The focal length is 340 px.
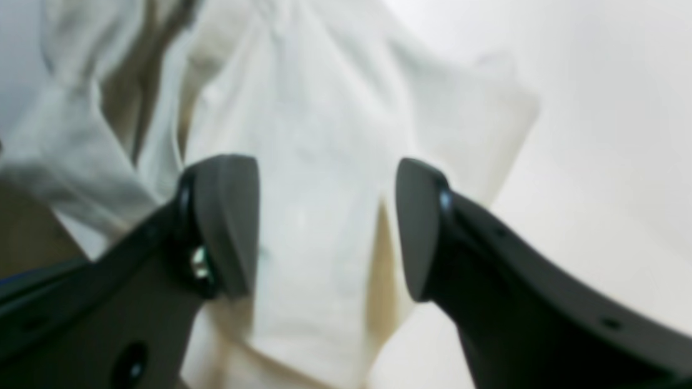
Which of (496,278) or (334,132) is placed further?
(334,132)

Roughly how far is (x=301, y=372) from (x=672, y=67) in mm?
261

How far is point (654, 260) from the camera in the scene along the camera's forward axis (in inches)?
7.89

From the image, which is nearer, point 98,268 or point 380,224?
point 98,268

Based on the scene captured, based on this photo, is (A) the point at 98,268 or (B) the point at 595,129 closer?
(A) the point at 98,268

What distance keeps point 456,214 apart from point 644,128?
0.176 meters

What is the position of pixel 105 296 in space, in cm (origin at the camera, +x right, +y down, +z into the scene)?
(-4.3, 1.8, 5.8)

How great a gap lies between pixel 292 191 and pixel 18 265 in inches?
42.70

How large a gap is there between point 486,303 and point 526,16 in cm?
17.1

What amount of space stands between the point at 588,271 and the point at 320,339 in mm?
157

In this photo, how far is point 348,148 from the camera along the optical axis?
18.4 cm

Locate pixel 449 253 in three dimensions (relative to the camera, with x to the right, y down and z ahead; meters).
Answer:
(0.025, 0.014, 0.083)

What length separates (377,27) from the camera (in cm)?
18.0

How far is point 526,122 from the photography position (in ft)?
0.618

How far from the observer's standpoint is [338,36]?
7.03 inches

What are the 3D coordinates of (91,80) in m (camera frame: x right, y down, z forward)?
(-0.109, -0.049, 0.141)

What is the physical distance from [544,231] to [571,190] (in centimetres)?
2.6

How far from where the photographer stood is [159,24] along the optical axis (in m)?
0.151

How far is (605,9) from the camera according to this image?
18.6 centimetres

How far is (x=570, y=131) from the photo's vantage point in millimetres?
191

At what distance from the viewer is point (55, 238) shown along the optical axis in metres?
0.841
